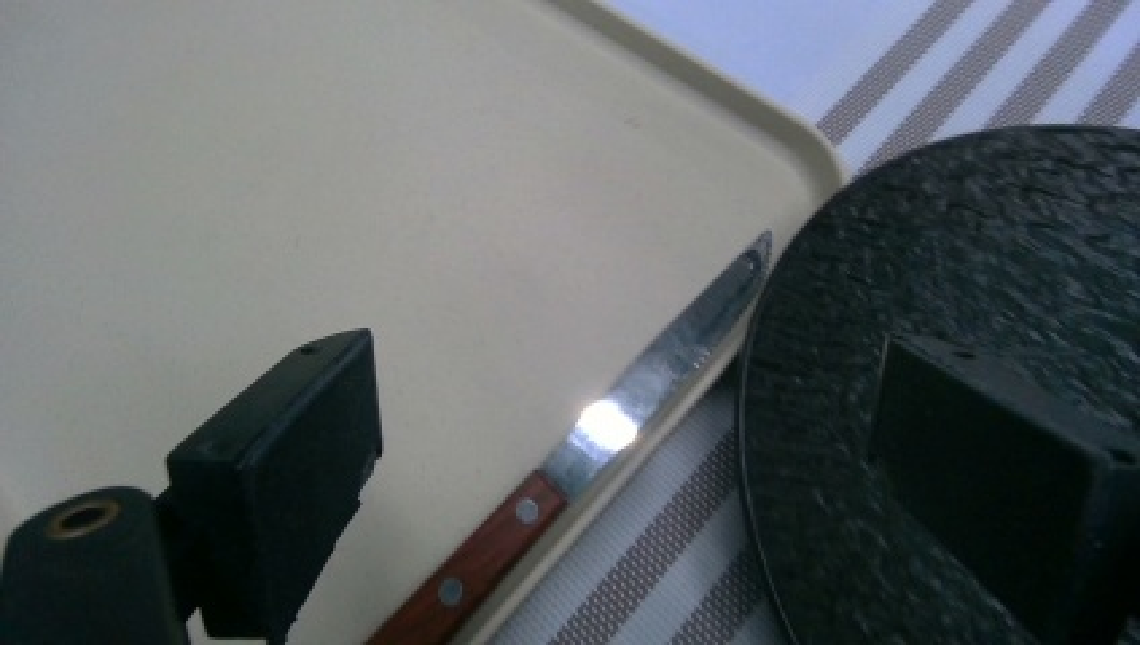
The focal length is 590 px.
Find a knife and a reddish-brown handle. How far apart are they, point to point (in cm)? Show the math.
Knife: at (614, 423), depth ≈ 17.1 cm
Reddish-brown handle: at (450, 597), depth ≈ 14.7 cm
Difference across the image ≈ 5.9 cm
Depth difference = 17.1 - 14.7 = 2.4 cm
Straight-line distance = √(difference across the image² + depth difference²) = √(5.9² + 2.4²) = 6.4 cm
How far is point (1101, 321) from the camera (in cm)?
16.6
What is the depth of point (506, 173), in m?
0.213
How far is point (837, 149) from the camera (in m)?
0.211
